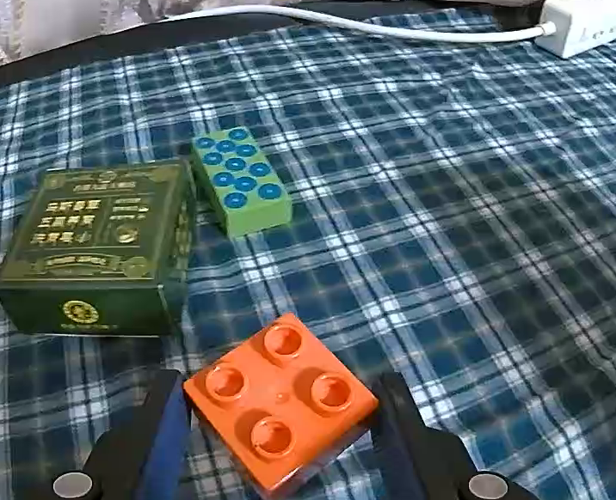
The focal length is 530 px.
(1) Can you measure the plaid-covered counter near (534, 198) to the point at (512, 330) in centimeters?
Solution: 8.8 cm
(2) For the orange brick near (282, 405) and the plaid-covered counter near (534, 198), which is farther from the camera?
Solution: the plaid-covered counter
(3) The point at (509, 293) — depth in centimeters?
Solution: 20.9 cm
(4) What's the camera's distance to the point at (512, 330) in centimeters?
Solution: 19.6 cm
